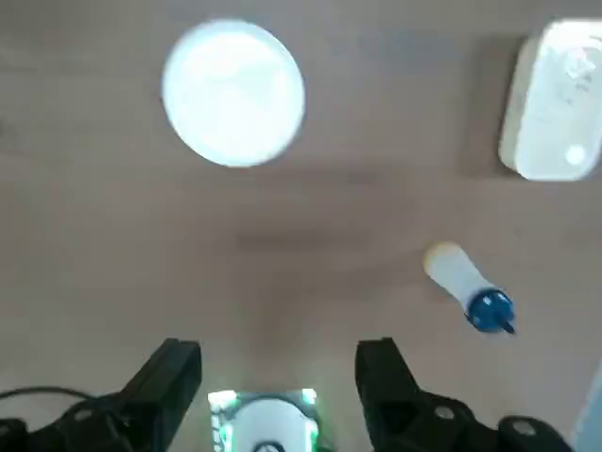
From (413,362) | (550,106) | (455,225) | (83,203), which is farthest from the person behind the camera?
(413,362)

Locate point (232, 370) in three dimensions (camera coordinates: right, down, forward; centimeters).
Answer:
(-12.5, 26.6, 66.9)

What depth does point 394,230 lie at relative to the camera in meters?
0.592

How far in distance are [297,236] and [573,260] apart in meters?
0.488

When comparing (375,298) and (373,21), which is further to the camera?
(375,298)

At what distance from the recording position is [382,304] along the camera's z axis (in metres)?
0.639

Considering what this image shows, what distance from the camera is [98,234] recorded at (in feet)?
1.854

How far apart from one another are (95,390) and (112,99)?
517mm

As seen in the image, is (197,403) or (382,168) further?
(197,403)

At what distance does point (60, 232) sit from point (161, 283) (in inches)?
6.61

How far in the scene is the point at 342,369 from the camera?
2.240 ft

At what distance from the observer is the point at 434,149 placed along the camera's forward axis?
55.1cm

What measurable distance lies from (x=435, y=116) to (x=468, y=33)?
0.115 m

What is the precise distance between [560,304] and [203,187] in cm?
66.7

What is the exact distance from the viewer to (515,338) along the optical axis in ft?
2.238

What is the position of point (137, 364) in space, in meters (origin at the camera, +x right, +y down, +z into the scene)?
(-0.294, 0.249, 0.653)

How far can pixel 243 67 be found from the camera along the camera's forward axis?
1.610ft

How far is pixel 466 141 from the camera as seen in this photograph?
0.549 m

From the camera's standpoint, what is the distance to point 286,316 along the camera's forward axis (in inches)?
25.02

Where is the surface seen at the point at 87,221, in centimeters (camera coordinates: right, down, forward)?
(-32.6, -0.6, 55.8)

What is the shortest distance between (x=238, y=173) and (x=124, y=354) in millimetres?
388

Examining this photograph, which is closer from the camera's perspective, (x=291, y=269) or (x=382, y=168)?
(x=382, y=168)

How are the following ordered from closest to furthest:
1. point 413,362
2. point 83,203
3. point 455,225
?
point 83,203, point 455,225, point 413,362
